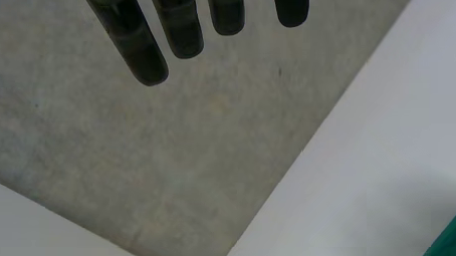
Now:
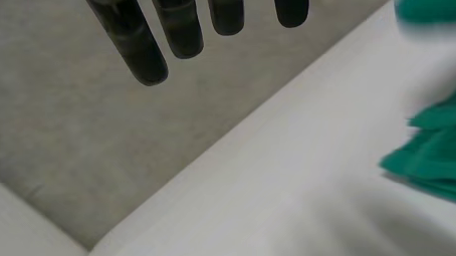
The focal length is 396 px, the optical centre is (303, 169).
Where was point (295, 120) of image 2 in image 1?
[422, 71]
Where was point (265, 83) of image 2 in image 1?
[352, 54]
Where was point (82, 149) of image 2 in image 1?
[174, 178]
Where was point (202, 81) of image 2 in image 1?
[283, 70]
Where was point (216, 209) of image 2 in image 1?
[367, 198]
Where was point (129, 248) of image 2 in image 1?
out of view
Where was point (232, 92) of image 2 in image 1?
[318, 74]
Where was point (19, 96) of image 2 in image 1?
[98, 137]
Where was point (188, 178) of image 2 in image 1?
[297, 180]
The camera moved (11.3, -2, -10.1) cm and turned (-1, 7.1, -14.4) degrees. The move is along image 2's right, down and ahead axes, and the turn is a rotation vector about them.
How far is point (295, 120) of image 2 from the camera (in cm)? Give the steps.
Same point in image 1: (422, 71)
Lens distortion: small
With the camera's turn undone = (422, 71) rotated by (1, -7.1, 14.4) degrees = (392, 93)
Disparity in x = 392 - 295 = 97 px
Pixels from centre = 392 - 303 = 89 px
Depth = (focal length * move right - pixels from centre * move ahead) / disparity = (396 * 11.3 - 89 * (-10.1)) / 97 = (4474.8 - (-898.9)) / 97 = 5373.7 / 97 = 55.4 cm
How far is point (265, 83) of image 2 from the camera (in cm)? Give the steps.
Same point in image 1: (352, 54)
Lens distortion: small
With the camera's turn undone = (352, 54) rotated by (1, -7.1, 14.4) degrees = (331, 58)
Disparity in x = 331 - 265 = 66 px
Pixels from centre = 331 - 303 = 28 px
Depth = (focal length * move right - pixels from centre * move ahead) / disparity = (396 * 11.3 - 28 * (-10.1)) / 66 = (4474.8 - (-282.8)) / 66 = 4757.6 / 66 = 72.1 cm
